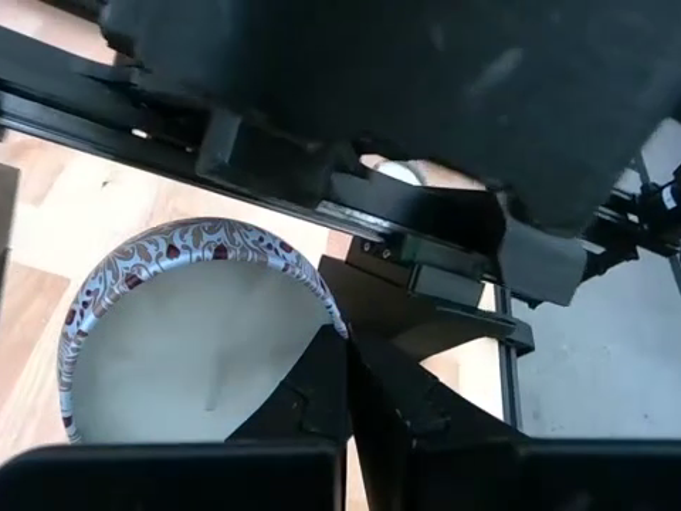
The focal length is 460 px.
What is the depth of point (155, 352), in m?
0.101
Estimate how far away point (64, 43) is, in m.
0.449
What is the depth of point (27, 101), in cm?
8.5
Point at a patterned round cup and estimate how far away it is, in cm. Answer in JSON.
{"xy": [202, 307], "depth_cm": 10.1}
